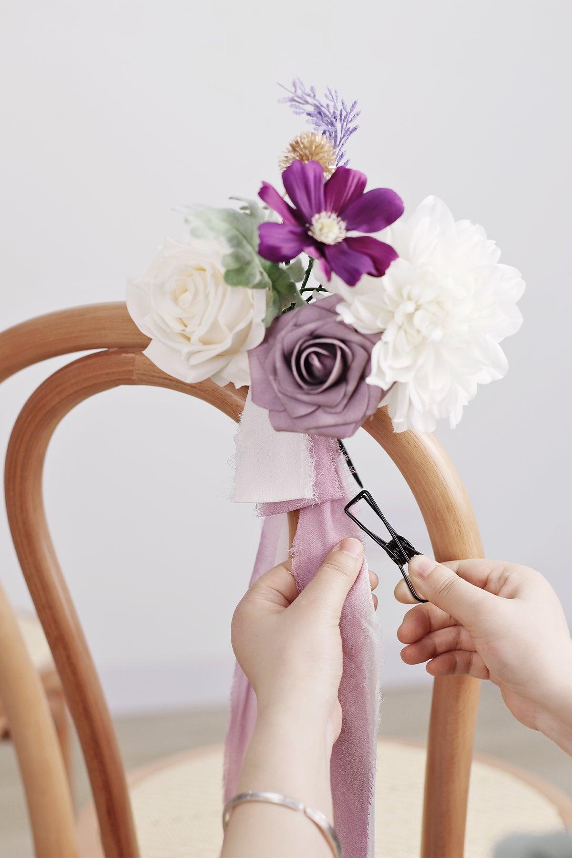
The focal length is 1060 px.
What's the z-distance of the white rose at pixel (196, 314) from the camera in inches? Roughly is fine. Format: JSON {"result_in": 27}
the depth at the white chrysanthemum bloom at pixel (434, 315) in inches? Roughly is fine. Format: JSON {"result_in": 27}
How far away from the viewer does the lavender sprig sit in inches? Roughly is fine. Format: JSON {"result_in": 28}
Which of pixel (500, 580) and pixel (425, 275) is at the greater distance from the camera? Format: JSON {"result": "pixel (500, 580)"}
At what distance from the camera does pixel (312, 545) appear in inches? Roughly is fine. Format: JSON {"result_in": 32}
